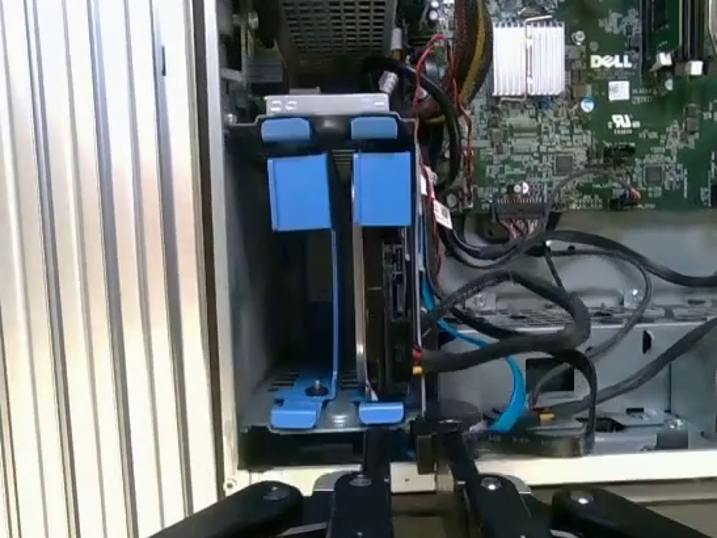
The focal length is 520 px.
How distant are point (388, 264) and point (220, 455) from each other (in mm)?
89

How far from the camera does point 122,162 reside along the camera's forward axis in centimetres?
34.4

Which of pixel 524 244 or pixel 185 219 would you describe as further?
pixel 185 219

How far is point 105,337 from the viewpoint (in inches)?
13.53

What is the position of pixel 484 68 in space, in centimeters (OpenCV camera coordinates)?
(6.3, -10.1, 26.3)

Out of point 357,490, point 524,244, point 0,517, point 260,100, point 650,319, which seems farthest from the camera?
point 0,517

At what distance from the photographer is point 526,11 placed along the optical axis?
322mm

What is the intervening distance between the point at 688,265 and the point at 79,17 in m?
0.43

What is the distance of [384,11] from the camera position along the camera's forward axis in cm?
23.3

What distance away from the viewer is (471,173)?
325 mm

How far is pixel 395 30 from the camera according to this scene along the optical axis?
31.9 centimetres

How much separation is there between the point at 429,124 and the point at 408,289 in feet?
0.41

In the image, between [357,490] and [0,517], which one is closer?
[357,490]

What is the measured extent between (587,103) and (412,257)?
20.2 centimetres

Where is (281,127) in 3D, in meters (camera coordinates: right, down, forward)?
(-0.027, -0.049, 0.185)

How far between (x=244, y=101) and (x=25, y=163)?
0.22 m

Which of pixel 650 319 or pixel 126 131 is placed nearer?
pixel 650 319

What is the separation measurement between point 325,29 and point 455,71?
6.7cm

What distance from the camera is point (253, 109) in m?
0.21

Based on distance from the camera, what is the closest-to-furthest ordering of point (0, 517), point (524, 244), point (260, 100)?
1. point (260, 100)
2. point (524, 244)
3. point (0, 517)

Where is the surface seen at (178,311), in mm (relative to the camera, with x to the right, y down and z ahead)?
(-118, 28, 345)

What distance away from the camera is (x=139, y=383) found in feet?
1.13

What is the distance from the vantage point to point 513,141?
12.81 inches
